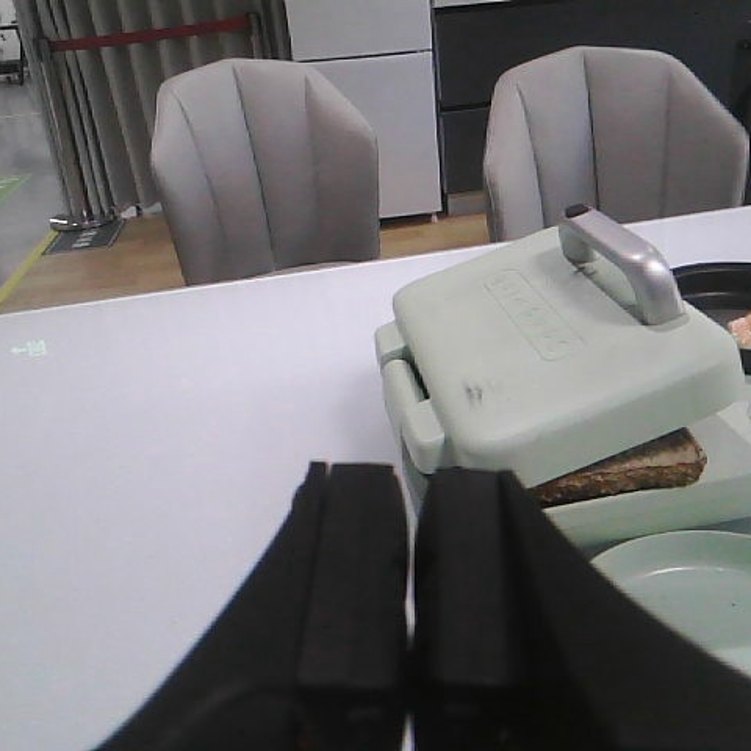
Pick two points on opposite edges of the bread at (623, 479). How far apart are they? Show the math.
Physical size ~ 8.1 cm
Endpoints: (565, 503), (702, 449)
Size in the image = sqrt((702 - 565)**2 + (503 - 449)**2) = 147 px
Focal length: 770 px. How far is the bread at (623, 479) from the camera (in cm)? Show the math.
Depth = focal length * physical size / size in the image = 770 * 8.1 / 147 = 42.4 cm
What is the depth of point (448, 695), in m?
0.077
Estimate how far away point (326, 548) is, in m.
0.091
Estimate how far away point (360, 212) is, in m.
1.755
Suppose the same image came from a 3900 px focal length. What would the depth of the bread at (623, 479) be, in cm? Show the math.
Depth = focal length * physical size / size in the image = 3900 * 8.1 / 147 = 214.9 cm
